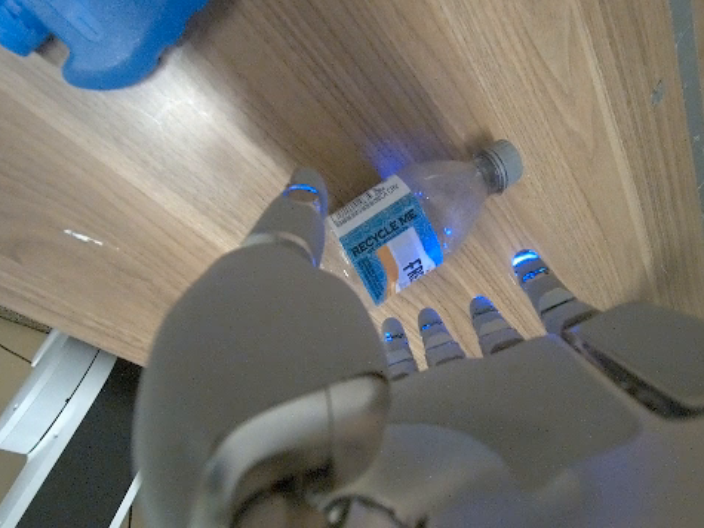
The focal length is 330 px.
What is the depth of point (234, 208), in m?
0.217
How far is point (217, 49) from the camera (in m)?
0.178
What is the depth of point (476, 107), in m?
0.239
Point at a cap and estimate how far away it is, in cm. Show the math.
Location: (500, 154)
Edges: (492, 145), (514, 183)
Apparent size = √((514 - 492)² + (183 - 145)²) = 44 px
True size ≈ 2.8 cm
Distance from the camera = focal length × true size / apparent size = 330 × 2.8 / 44 = 21.0 cm
